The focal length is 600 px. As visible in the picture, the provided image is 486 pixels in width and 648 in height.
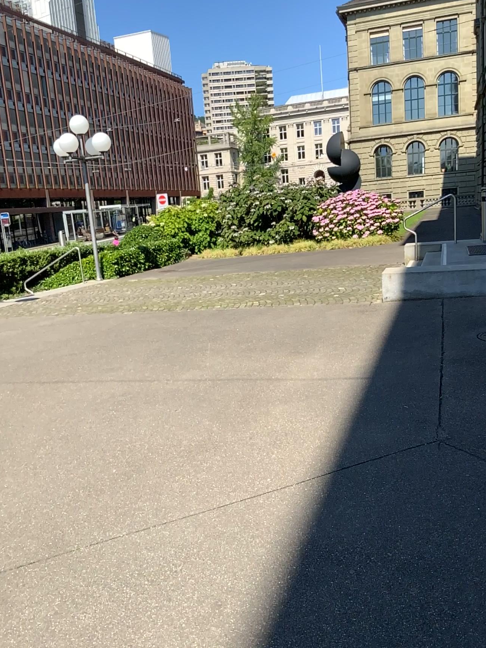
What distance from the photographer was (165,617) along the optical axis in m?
2.34

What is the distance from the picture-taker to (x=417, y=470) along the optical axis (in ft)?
11.0

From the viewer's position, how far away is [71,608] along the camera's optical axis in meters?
2.43

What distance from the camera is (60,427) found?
4.55 meters

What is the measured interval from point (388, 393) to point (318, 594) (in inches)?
97.0

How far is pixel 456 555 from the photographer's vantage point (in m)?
2.55

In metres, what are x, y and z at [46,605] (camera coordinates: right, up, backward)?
(-0.80, -1.15, -2.46)

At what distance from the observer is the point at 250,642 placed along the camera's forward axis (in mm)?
2166

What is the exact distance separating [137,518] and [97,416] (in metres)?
1.81

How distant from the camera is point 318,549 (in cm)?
269

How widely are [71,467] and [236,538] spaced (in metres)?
1.39

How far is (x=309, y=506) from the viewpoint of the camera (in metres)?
3.07

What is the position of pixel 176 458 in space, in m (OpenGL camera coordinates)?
(-0.42, -0.85, -3.79)

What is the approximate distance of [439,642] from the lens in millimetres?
2084

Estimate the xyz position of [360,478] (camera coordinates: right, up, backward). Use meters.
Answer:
(0.64, -0.85, -3.31)

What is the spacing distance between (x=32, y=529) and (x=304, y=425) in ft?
6.28

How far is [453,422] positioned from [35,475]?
269 centimetres

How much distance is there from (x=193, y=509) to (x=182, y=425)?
131 cm
